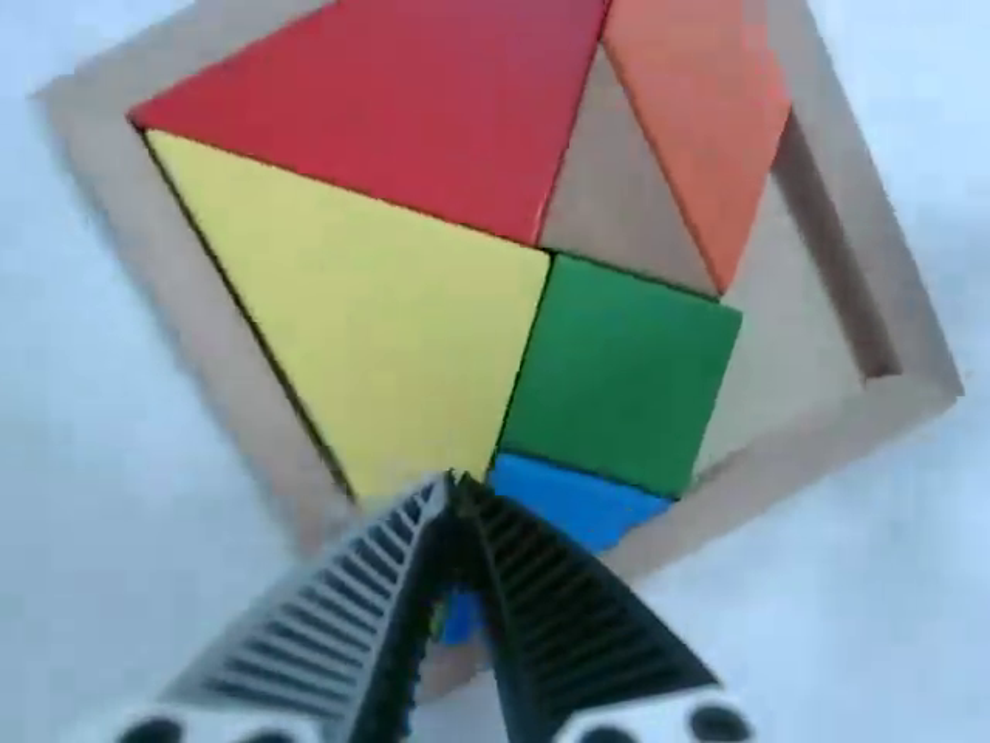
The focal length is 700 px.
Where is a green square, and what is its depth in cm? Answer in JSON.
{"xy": [621, 373], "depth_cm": 11.6}
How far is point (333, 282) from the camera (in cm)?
11.0
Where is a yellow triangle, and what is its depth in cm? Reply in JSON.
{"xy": [356, 324], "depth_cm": 11.2}
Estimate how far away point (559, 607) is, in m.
0.097
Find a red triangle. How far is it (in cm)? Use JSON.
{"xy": [402, 93], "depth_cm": 10.8}
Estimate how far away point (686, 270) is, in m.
0.117
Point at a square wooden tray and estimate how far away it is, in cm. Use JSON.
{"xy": [868, 279], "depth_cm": 12.0}
